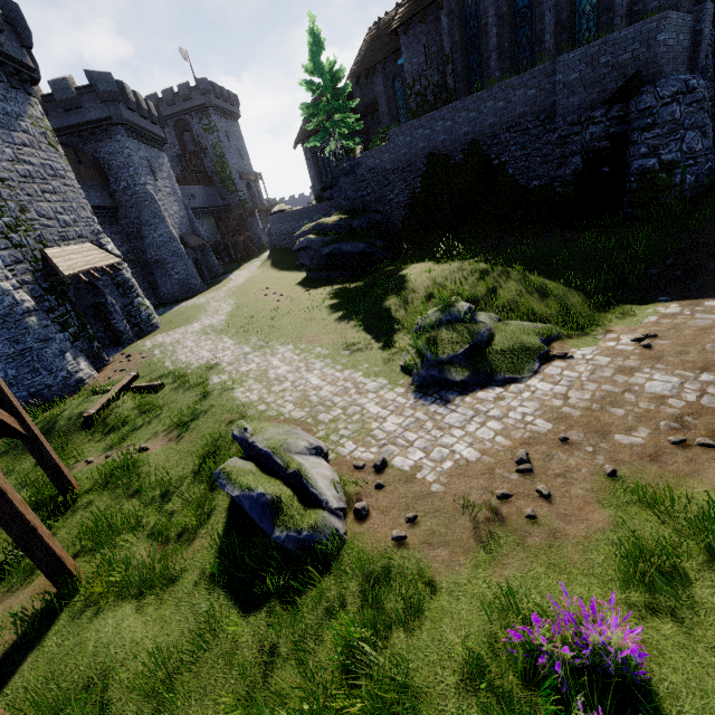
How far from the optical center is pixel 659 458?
570 centimetres

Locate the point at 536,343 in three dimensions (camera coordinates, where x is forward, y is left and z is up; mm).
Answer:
(9219, -4624, 360)

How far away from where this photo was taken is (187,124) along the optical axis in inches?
2041

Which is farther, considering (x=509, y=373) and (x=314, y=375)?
(x=314, y=375)

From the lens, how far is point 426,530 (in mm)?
5445

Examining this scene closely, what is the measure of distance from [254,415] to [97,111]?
3150cm

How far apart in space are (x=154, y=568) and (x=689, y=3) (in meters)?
26.6

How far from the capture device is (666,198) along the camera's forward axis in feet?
41.7

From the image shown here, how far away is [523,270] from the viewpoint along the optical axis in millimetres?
13070

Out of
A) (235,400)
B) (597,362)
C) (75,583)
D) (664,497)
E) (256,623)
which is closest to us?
(256,623)

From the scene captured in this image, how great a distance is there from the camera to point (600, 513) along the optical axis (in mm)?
5102

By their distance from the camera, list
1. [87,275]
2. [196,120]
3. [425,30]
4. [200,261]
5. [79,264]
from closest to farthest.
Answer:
[79,264], [87,275], [425,30], [200,261], [196,120]

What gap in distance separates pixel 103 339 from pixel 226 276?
19.0 m

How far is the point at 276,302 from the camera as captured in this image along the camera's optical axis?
22297 millimetres

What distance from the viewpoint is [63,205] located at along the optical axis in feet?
61.1

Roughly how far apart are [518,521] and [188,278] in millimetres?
34069

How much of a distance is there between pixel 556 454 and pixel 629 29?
15.9m

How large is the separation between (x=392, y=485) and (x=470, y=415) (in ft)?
8.22

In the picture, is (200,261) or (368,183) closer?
(368,183)

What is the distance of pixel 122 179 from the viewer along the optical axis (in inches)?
1155

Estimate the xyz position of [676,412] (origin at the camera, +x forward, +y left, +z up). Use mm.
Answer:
(6391, -5702, -989)

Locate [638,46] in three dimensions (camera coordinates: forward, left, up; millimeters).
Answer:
(12594, -9898, 10960)

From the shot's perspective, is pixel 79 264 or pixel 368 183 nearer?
pixel 79 264
